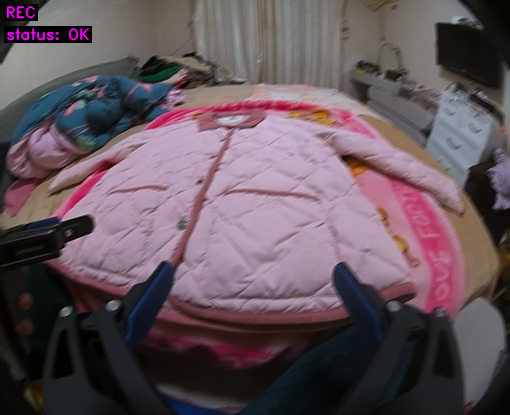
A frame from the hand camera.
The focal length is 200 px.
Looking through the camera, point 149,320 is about 74 mm away.
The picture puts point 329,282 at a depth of 178 mm.
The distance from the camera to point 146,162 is 406 mm.
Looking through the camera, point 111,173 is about 373 mm away.
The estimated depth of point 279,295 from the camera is 177 mm.
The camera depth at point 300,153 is 398 mm.
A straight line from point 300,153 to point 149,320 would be 396 mm long.
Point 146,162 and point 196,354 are 409 mm apart.
